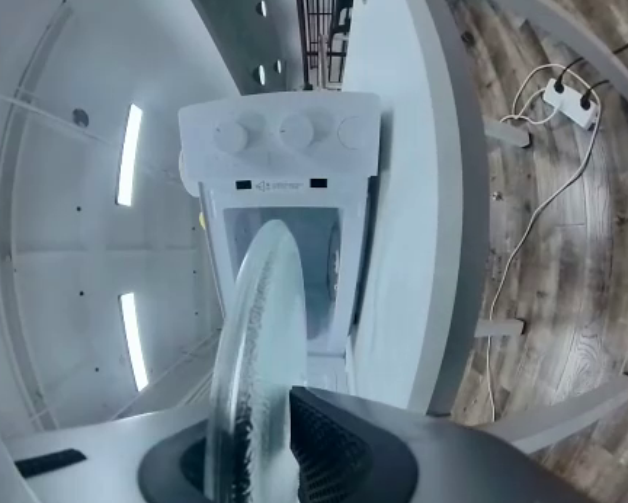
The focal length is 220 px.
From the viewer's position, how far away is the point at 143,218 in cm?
274.4

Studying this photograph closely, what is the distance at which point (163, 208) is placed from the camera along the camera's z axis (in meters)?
3.173

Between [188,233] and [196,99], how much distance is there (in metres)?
2.398

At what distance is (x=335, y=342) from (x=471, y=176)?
1.113ft

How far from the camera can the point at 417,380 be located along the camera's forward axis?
0.514 feet

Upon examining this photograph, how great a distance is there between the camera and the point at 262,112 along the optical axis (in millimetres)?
224

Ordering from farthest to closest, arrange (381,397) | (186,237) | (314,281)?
(186,237), (314,281), (381,397)

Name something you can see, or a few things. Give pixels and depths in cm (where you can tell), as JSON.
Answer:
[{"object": "control panel", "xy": [295, 138], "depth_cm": 23.4}, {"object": "plate", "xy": [259, 313]}]

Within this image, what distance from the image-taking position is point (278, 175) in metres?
0.253

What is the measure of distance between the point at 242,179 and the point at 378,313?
0.255 m

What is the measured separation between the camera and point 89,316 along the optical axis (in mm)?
1751

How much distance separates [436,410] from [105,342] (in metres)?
3.437

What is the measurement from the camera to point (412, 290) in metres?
0.185

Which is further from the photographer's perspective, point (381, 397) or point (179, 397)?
point (179, 397)

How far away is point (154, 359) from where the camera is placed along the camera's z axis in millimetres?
2697

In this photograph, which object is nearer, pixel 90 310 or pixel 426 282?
pixel 426 282

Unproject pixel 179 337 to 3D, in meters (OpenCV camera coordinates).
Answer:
(-2.509, 1.578, 3.415)

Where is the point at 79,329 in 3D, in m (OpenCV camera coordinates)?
(-2.697, 0.801, 1.580)
